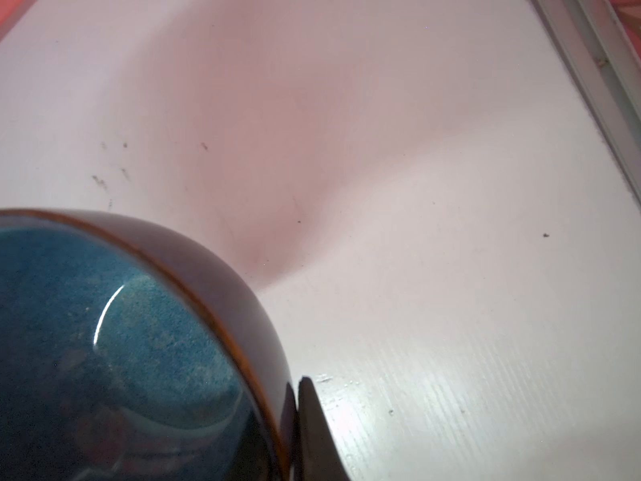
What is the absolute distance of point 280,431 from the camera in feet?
0.214

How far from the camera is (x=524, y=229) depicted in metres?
0.169

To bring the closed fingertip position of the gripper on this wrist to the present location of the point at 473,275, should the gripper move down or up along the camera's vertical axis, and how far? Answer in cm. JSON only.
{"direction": "up", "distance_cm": 3.0}

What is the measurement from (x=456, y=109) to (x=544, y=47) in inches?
1.90

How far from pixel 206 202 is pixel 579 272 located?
23.2 cm

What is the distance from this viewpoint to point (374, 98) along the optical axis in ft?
0.567

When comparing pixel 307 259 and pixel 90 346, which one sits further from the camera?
pixel 307 259

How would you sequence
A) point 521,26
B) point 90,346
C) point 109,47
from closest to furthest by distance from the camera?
point 90,346 → point 521,26 → point 109,47

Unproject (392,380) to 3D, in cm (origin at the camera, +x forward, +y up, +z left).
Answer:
(18.5, -8.6, -4.6)

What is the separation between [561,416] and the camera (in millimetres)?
175

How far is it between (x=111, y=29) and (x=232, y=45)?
0.348 feet

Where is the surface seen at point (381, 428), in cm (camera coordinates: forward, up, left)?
(18.9, -11.9, -4.0)

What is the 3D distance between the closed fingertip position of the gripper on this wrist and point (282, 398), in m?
0.022

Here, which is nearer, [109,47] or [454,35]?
[454,35]

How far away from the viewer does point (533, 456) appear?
0.586 ft

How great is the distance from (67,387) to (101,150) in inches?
6.87

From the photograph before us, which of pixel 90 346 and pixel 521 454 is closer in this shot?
pixel 90 346

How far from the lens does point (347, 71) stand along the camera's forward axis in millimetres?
174

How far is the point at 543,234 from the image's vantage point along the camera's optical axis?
16.8 cm

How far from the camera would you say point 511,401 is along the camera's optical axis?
17.7 cm

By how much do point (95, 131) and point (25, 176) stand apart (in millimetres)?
89

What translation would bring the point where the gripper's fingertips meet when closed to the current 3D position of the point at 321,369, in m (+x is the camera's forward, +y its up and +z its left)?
(0.097, -0.035, -0.013)

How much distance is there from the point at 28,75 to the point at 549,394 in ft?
1.461

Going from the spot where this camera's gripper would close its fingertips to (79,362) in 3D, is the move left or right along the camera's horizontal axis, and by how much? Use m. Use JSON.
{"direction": "left", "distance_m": 0.098}

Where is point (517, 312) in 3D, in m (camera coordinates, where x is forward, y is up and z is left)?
(0.173, -0.039, -0.113)

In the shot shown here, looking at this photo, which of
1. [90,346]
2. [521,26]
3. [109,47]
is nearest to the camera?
[90,346]

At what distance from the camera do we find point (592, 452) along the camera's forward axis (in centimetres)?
17.4
